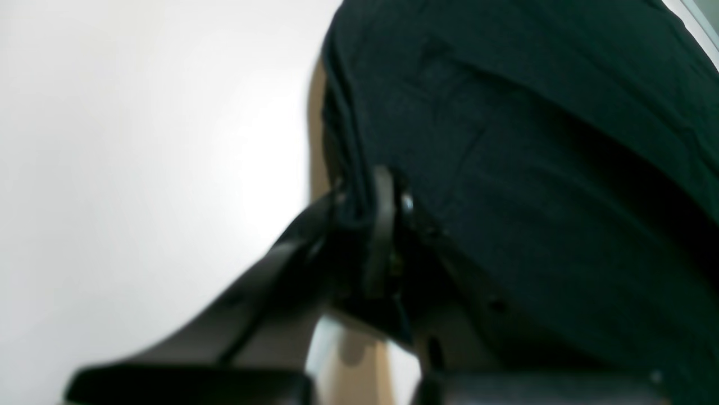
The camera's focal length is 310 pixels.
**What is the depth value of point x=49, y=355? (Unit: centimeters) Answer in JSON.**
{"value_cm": 8.7}

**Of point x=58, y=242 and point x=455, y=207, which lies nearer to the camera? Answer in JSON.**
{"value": "point x=58, y=242"}

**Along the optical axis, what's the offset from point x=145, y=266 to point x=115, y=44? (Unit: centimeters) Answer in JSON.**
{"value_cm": 2.1}

